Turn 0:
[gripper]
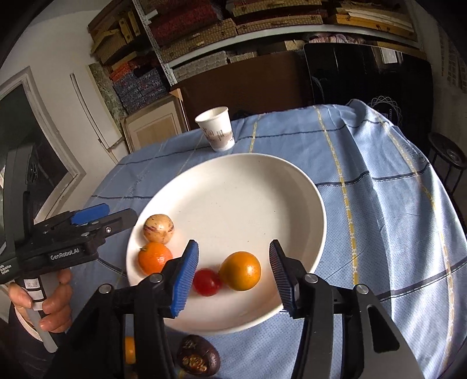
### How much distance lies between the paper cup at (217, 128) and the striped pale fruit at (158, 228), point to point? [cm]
Measured in 3D, the distance from the paper cup at (217, 128) to the striped pale fruit at (158, 228) is 23.1 cm.

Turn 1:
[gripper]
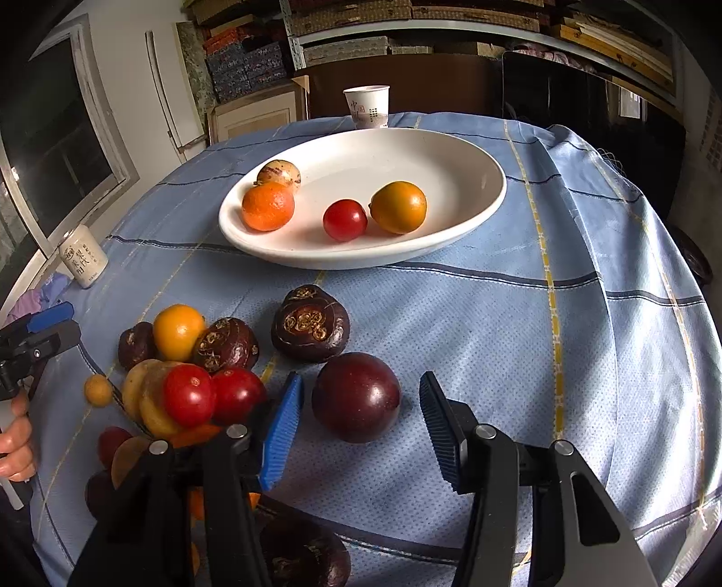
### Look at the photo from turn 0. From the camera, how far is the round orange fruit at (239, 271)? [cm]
From where the picture was taken, the round orange fruit at (239, 271) is about 14.5 cm away.

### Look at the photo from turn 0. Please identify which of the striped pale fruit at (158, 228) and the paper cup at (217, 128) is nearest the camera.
In the depth comparison of the striped pale fruit at (158, 228) and the paper cup at (217, 128), the closer one is the striped pale fruit.

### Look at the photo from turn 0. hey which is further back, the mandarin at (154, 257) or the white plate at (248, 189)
Seen from the camera, of the mandarin at (154, 257) and the white plate at (248, 189) the further one is the white plate.

